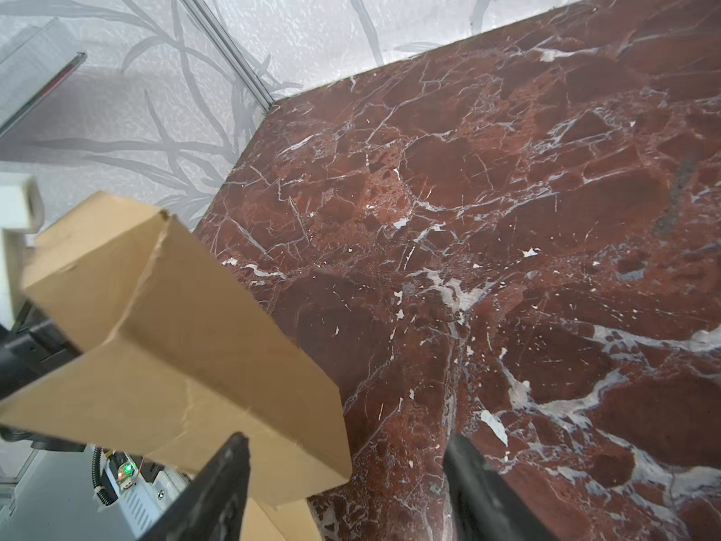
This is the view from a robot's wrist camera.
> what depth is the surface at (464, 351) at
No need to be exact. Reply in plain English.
Estimated at 30 cm.
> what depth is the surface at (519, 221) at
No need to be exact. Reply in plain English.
Estimated at 34 cm.
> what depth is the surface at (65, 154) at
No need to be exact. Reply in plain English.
Estimated at 58 cm.
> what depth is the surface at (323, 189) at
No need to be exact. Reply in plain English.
Estimated at 54 cm.
